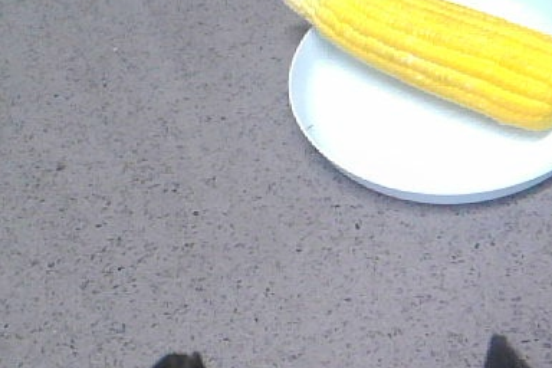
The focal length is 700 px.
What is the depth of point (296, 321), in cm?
33.6
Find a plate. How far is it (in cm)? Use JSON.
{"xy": [406, 143], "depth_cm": 38.8}
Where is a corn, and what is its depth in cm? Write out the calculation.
Location: (482, 61)
Edge pixels: (414, 86), (444, 0)
Size in pixels = sqrt((444 - 414)^2 + (86 - 0)^2) = 91 px
Physical size: about 4.8 cm
Depth = focal length * physical size / size in pixels = 700 * 4.8 / 91 = 36.9 cm
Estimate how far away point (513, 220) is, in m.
0.357
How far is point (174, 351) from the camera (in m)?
0.334
